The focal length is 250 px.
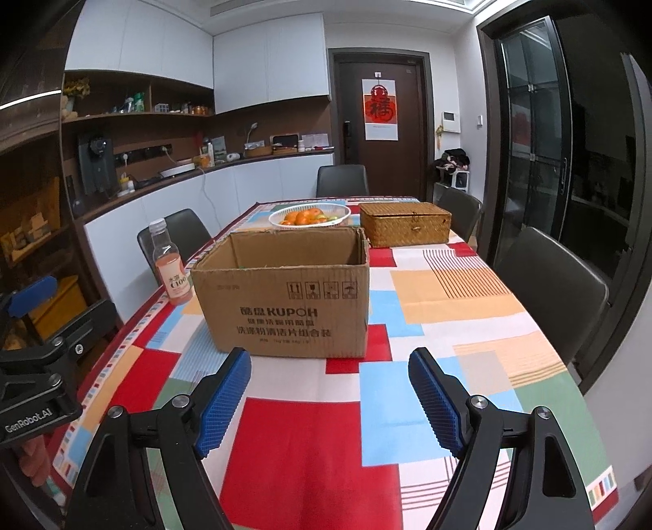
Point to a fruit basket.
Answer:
(310, 215)

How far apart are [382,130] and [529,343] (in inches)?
95.79

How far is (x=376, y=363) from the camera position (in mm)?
339

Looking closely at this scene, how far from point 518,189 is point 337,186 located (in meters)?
1.366

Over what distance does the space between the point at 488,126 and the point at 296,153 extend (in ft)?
5.246

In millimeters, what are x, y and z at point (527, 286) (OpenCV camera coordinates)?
(507, 14, 500)

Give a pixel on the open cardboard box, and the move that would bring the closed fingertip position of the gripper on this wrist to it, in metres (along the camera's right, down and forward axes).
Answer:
[285, 298], offset (-0.054, -0.016, 0.168)

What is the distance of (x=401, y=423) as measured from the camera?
0.254m

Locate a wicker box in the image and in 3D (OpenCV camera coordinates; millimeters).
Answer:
[406,224], at (207, -153, 653)

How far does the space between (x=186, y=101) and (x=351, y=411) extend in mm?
2561

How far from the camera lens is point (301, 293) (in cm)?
29.2

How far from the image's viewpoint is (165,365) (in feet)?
1.115

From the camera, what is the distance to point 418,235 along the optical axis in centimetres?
67.4

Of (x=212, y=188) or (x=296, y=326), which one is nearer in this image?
(x=296, y=326)

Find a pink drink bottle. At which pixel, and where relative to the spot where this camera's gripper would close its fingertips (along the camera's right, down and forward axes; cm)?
(171,265), offset (-33.7, -6.9, 32.8)

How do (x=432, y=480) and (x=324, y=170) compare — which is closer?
(x=432, y=480)

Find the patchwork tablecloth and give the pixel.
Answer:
(310, 449)

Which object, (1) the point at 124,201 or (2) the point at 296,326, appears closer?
(2) the point at 296,326

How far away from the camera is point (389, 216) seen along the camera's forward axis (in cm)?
63.9

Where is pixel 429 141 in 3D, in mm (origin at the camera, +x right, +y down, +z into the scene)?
(953, -1341, 2010)

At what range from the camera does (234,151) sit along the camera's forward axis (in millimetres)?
2122

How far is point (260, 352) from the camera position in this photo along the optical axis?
0.354 m
